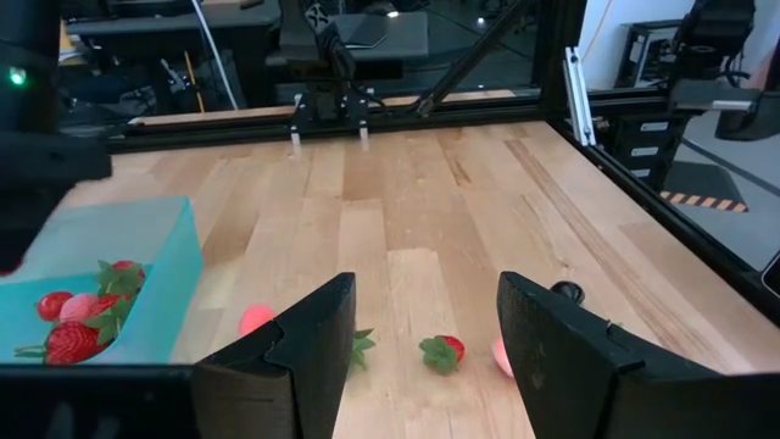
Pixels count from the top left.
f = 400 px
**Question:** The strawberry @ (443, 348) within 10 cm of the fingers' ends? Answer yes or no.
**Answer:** No.

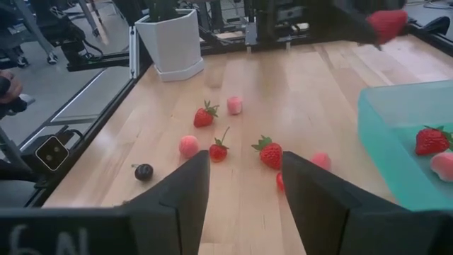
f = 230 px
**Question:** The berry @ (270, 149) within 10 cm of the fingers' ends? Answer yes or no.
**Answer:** No.

